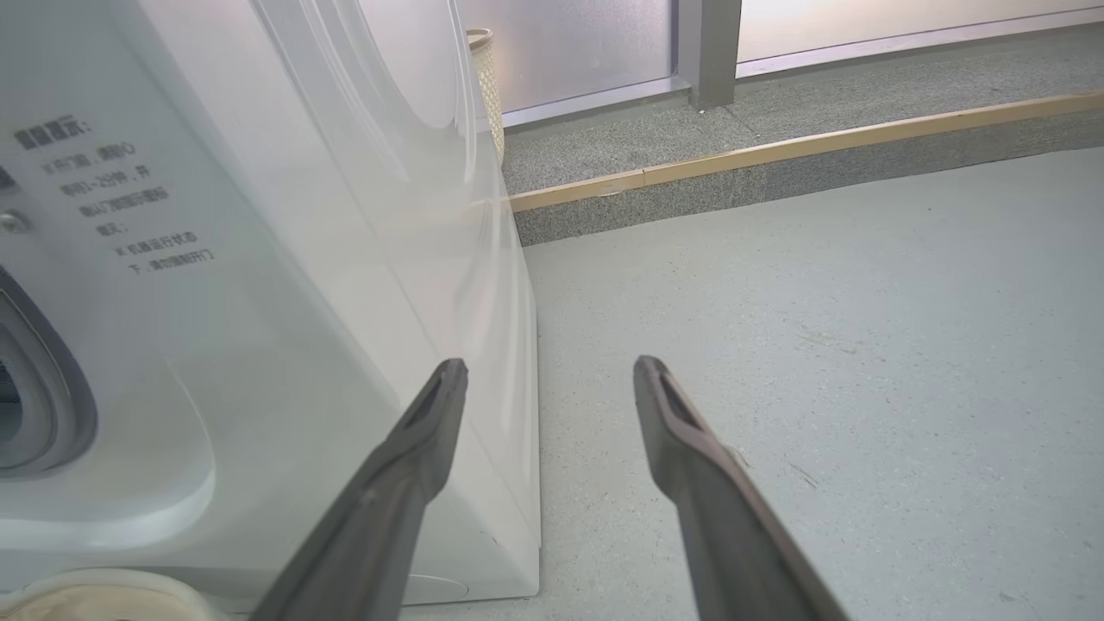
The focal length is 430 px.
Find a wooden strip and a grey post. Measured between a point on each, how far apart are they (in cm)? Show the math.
Wooden strip: at (611, 184), depth ≈ 73.4 cm
Grey post: at (707, 35), depth ≈ 76.3 cm
Offset in the image plane ≈ 33.6 cm
Depth offset = 76.3 − 73.4 = 2.9 cm
Distance = √(offset in the image plane² + depth offset²) = √(33.6² + 2.9²) = 33.7 cm
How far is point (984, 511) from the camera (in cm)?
36.6
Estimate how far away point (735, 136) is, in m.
0.748
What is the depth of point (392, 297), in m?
0.186
